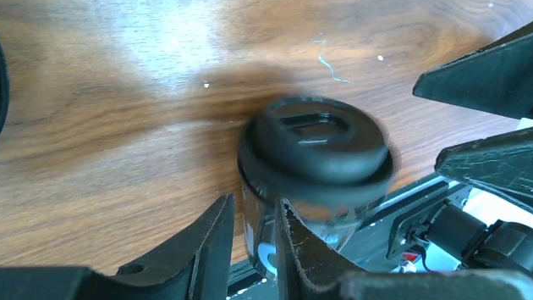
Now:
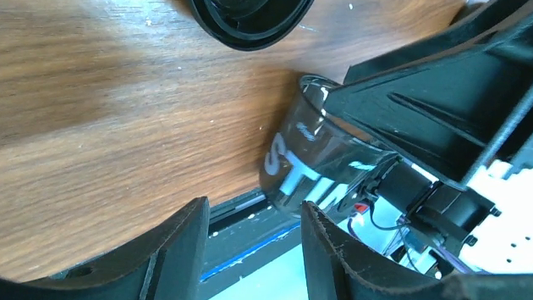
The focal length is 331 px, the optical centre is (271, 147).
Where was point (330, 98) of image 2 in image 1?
moved
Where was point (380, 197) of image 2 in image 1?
[431, 243]
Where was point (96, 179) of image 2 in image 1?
[159, 223]
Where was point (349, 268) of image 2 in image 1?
on the gripper
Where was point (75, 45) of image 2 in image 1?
[149, 107]
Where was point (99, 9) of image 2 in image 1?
[168, 78]
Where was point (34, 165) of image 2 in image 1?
[111, 210]
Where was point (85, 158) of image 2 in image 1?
[151, 204]
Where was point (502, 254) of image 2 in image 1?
out of view
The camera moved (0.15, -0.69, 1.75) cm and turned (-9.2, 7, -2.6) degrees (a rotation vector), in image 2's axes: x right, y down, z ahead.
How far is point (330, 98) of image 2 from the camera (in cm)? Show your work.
In image 1: it moved, so can't triangulate
Estimated depth ≈ 17.9 cm
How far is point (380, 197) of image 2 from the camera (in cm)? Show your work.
In image 1: (431, 243)
Lens distortion: small
Corrected for the turn = (431, 243) rotated by (9.2, -7, 2.6) degrees = (376, 190)
Shift in y = 190 - 197 = -7 px, too small to triangulate
Estimated depth ≈ 49.7 cm
